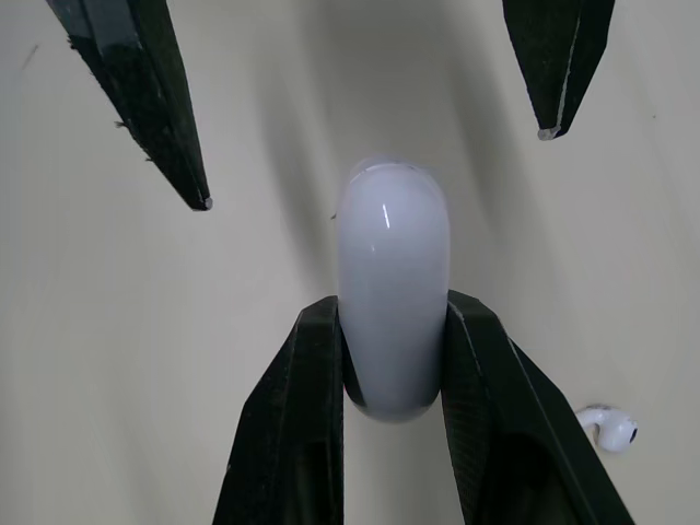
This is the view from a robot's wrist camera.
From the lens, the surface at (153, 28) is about 0.073 m away.
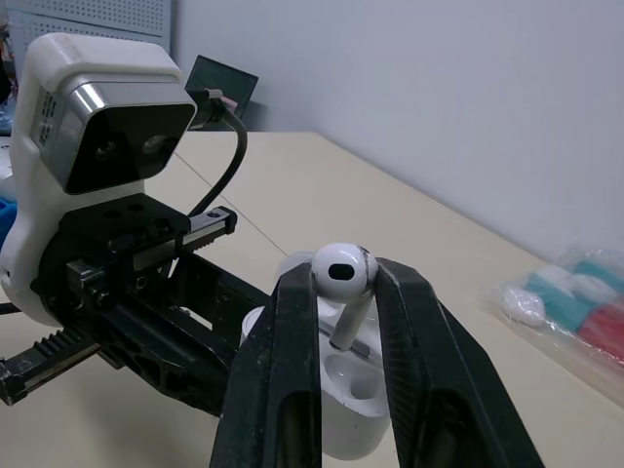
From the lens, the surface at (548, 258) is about 0.588 m away.
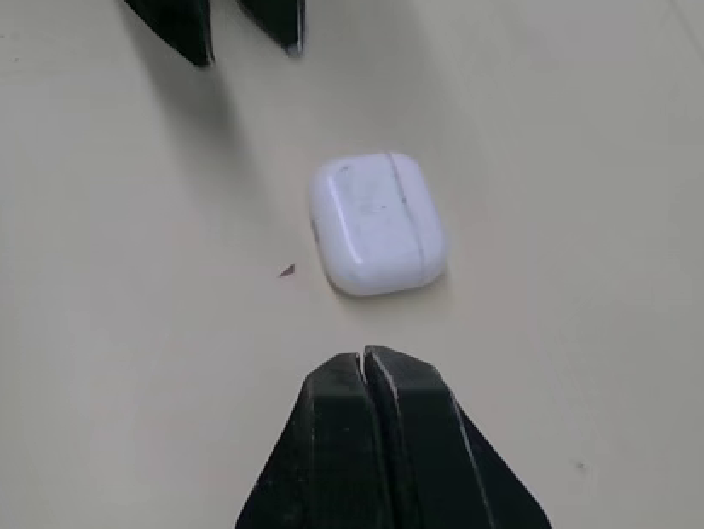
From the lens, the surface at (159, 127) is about 0.242 m away.
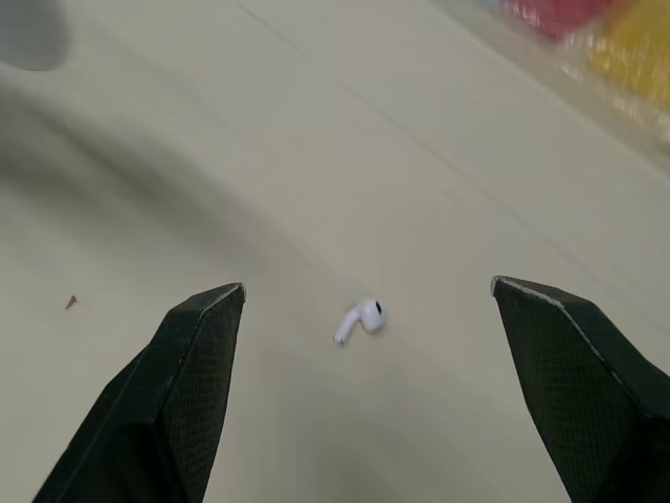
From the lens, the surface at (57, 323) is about 0.188 m away.
